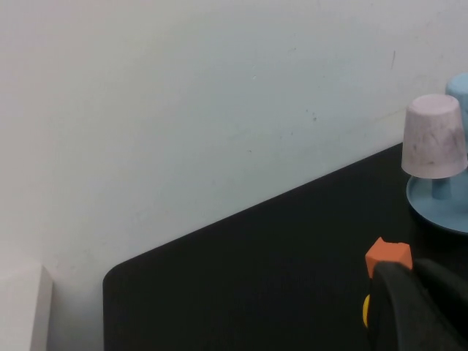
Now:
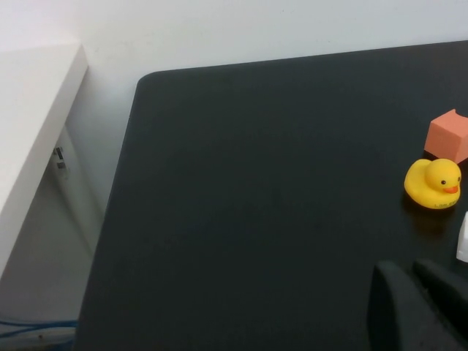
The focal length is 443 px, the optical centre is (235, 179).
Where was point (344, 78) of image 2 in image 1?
[282, 224]
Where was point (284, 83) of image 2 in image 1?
[234, 243]
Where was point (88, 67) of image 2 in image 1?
[53, 283]
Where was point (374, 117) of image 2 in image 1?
[319, 256]
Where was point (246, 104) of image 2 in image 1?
[207, 275]
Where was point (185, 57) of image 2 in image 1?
[140, 244]
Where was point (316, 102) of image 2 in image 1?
[267, 255]
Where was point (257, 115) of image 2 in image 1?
[220, 285]
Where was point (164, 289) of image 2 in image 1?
out of view
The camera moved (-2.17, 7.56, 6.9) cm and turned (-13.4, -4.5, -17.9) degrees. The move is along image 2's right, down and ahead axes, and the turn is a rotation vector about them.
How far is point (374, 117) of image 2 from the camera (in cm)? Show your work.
Match in image 1: (319, 256)
Lens distortion: small
With the camera's turn undone = (319, 256) rotated by (13.4, 4.5, 17.9) degrees = (341, 181)
Disparity in y = 181 - 117 = 64 px
Pixels from centre = 181 - 179 = 2 px
Depth = (focal length · move down - pixels from centre · move ahead) / disparity = (443 · 7.56 - 2 · 6.9) / 64 = (3349.08 - 13.8) / 64 = 3335.28 / 64 = 52.1 cm
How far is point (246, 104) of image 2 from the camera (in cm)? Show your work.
Match in image 1: (207, 275)
Lens distortion: small
With the camera's turn undone = (207, 275) rotated by (13.4, 4.5, 17.9) degrees = (230, 164)
Disparity in y = 164 - 104 = 60 px
Pixels from centre = 164 - 179 = -15 px
Depth = (focal length · move down - pixels from centre · move ahead) / disparity = (443 · 7.56 - (-15) · 6.9) / 60 = (3349.08 - (-103.5)) / 60 = 3452.58 / 60 = 57.5 cm
